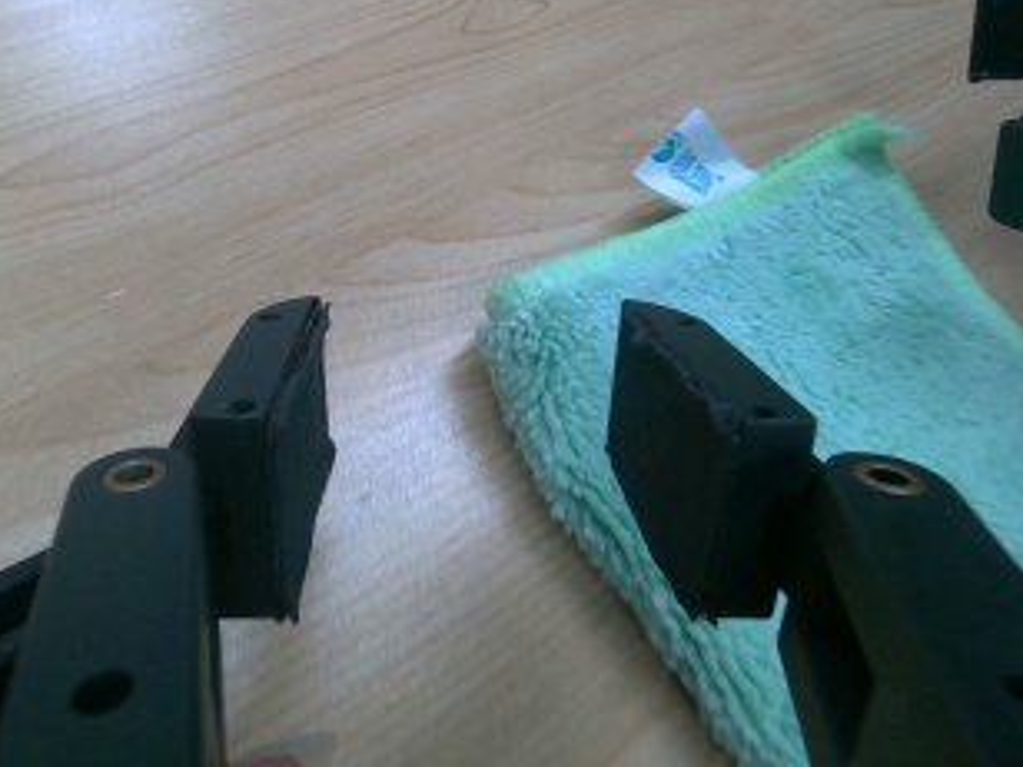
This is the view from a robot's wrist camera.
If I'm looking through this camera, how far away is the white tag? 16.5 centimetres
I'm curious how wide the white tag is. 1.9 centimetres
